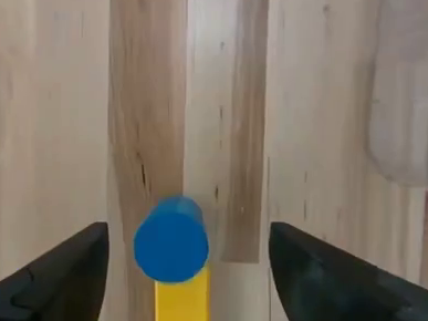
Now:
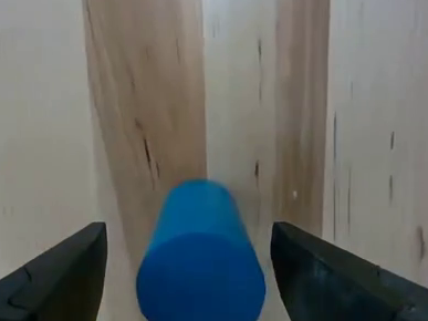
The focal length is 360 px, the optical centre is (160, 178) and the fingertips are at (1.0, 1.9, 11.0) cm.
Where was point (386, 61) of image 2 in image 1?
[301, 128]
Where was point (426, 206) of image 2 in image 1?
[328, 222]
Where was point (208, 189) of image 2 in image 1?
[183, 202]
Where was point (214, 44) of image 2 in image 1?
[192, 109]
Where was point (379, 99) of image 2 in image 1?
[297, 150]
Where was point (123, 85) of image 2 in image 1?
[130, 129]
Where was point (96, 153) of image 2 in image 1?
[108, 173]
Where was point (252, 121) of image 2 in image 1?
[215, 159]
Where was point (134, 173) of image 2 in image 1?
[133, 188]
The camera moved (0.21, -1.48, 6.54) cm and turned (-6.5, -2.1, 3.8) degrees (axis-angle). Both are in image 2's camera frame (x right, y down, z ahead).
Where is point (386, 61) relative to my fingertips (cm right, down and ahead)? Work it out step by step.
Match in image 1: (301, 128)
Lens distortion: small
With the camera's turn undone = (301, 128) rotated by (6.5, 2.1, -3.8) degrees = (315, 74)
Parallax in x = 315 − 386 = -71 px
Pixels from centre = 315 − 160 = 155 px
Depth = (focal length × move right − pixels from centre × move ahead) ÷ parallax = (360 × 0.21 − 155 × 6.54) ÷ (-71) = (75.6 − 1013.7) ÷ (-71) = -938.1 ÷ (-71) = 13.2 cm
Right of the camera = (x − centre x) × depth ÷ focal length = (386 − 160) × 13.2 ÷ 360 = 8.3 cm
Down from the camera = (y − centre y) × depth ÷ focal length = (61 − 178) × 13.2 ÷ 360 = -4.3 cm
From the fingertips = (right, down, depth) − fingertips = (8.3, -4.3, 13.2) − (1.0, 1.9, 11.0) = (7.3, -6.2, 2.2) cm
Between the fingers? no
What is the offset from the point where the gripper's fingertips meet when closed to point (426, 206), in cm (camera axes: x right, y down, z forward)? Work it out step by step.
Match in image 1: (328, 222)
Lens distortion: small
With the camera's turn undone = (328, 222) rotated by (6.5, 2.1, -3.8) degrees = (345, 170)
Parallax in x = 345 − 426 = -81 px
Pixels from centre = 345 − 160 = 185 px
Depth = (focal length × move right − pixels from centre × move ahead) ÷ parallax = (360 × 0.21 − 185 × 6.54) ÷ (-81) = (75.6 − 1209.9) ÷ (-81) = -1134.3 ÷ (-81) = 14.0 cm
Right of the camera ≈ 10.5 cm
Down from the camera ≈ 1.1 cm
From the fingertips = (right, down, depth) − fingertips = (10.5, 1.1, 14.0) − (1.0, 1.9, 11.0) = (9.5, -0.8, 3.0) cm
Between the fingers? no
